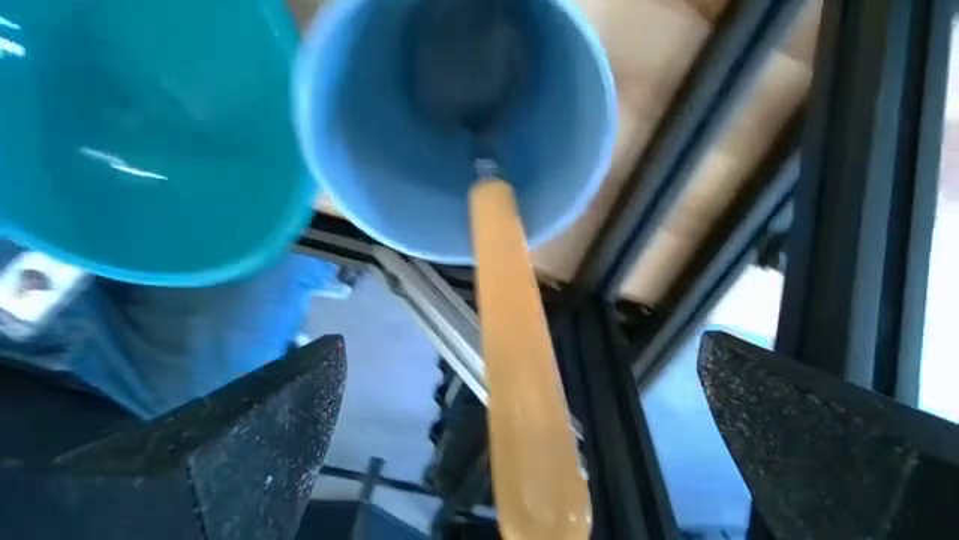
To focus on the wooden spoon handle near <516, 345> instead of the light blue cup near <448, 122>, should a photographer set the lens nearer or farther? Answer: nearer
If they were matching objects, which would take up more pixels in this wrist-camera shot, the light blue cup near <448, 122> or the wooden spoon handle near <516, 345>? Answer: the wooden spoon handle
